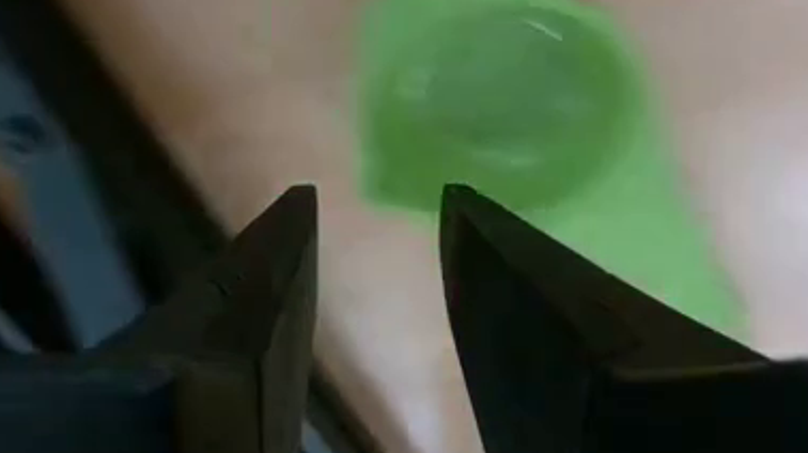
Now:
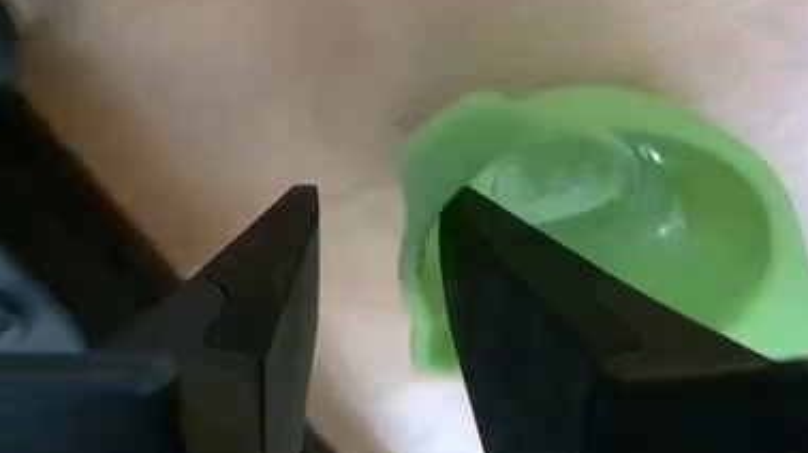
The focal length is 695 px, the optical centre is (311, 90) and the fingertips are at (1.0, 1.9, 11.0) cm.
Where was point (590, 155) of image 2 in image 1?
[507, 33]
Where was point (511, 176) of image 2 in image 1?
[447, 45]
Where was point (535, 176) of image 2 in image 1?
[464, 46]
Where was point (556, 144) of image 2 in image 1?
[485, 21]
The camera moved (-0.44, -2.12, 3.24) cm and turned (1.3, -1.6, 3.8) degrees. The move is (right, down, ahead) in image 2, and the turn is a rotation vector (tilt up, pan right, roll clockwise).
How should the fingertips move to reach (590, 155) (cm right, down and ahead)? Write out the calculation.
Match in image 1: (507, 33)
Lens distortion: small
Corrected for the turn = (507, 33) rotated by (-1.3, 1.6, -3.8) degrees = (524, 35)
Shift in y = 35 - 155 = -120 px
Pixels from centre = 35 - 90 = -55 px
Depth = (focal length × move down - pixels from centre × move ahead) / shift = (695 × (-2.12) - (-55) × 3.24) / (-120) = (-1473.4 - (-178.2)) / (-120) = -1295.2 / (-120) = 10.8 cm
Right of the camera = (x - centre x) × depth / focal length = (590 - 311) × 10.8 / 695 = 4.3 cm
Down from the camera = (y - centre y) × depth / focal length = (155 - 90) × 10.8 / 695 = 1.0 cm
Offset = (right, down, depth) - fingertips = (4.3, 1.0, 10.8) - (1.0, 1.9, 11.0) = (3.3, -0.9, -0.2) cm
Between the fingers? maybe
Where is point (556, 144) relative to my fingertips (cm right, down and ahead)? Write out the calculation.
Match in image 1: (485, 21)
Lens distortion: small
Corrected for the turn = (485, 21) rotated by (-1.3, 1.6, -3.8) degrees = (501, 24)
Shift in y = 24 - 144 = -120 px
Pixels from centre = 24 - 90 = -66 px
Depth = (focal length × move down - pixels from centre × move ahead) / shift = (695 × (-2.12) - (-66) × 3.24) / (-120) = (-1473.4 - (-213.84)) / (-120) = -1259.56 / (-120) = 10.5 cm
Right of the camera = (x - centre x) × depth / focal length = (556 - 311) × 10.5 / 695 = 3.7 cm
Down from the camera = (y - centre y) × depth / focal length = (144 - 90) × 10.5 / 695 = 0.8 cm
Offset = (right, down, depth) - fingertips = (3.7, 0.8, 10.5) - (1.0, 1.9, 11.0) = (2.7, -1.1, -0.5) cm
Between the fingers? maybe
